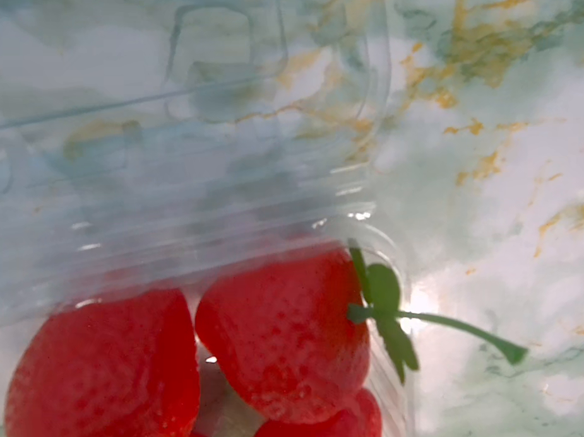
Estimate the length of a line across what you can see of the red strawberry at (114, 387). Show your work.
Physical size ≈ 4.3 cm
Edges: (5, 412), (197, 370)
Size in pixels = sqrt((197 - 5)^2 + (412 - 370)^2) = 197 px
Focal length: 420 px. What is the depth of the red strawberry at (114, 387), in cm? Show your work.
Distance from the camera = focal length * physical size / size in pixels = 420 * 4.3 / 197 = 9.2 cm
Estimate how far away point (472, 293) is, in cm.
13.1
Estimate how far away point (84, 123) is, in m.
0.097
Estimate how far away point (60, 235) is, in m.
0.106
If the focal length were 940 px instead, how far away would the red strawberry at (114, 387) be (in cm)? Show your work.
Distance from the camera = focal length * physical size / size in pixels = 940 * 4.3 / 197 = 20.5 cm
